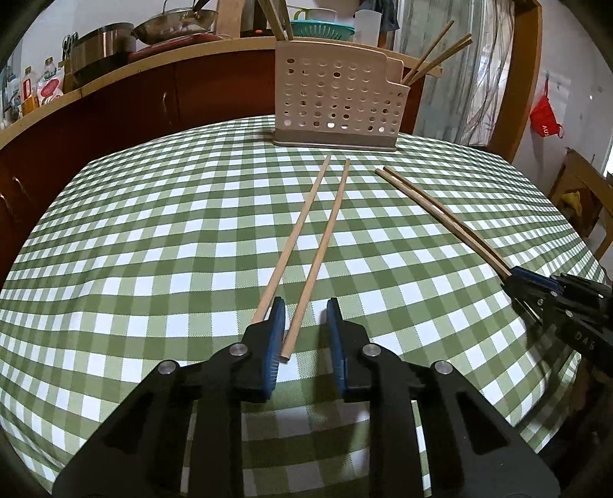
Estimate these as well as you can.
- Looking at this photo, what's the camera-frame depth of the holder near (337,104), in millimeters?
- Close to 259 millimeters.
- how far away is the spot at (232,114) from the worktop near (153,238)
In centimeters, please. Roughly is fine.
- About 55 centimeters apart.
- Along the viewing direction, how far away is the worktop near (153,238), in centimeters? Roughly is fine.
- 16 centimeters.
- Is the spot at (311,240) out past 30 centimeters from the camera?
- no
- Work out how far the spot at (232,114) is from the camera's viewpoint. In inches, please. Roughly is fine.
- 22 inches.
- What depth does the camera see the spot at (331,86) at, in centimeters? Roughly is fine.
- The depth is 24 centimeters.
